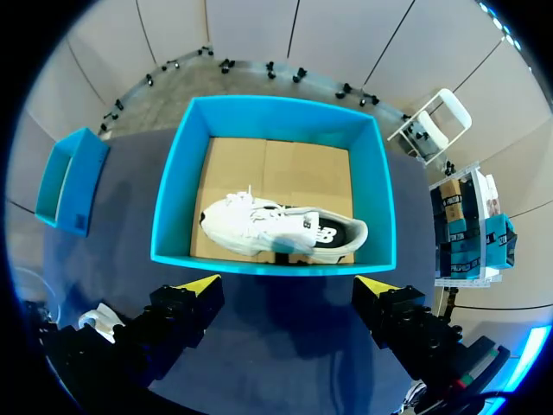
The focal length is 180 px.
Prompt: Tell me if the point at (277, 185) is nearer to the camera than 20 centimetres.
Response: no

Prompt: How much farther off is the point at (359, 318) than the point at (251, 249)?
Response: 4.9 centimetres

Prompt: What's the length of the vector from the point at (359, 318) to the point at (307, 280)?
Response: 16.8 centimetres

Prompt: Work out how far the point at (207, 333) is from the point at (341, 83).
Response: 216.6 centimetres

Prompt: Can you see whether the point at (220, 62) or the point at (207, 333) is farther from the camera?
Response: the point at (220, 62)

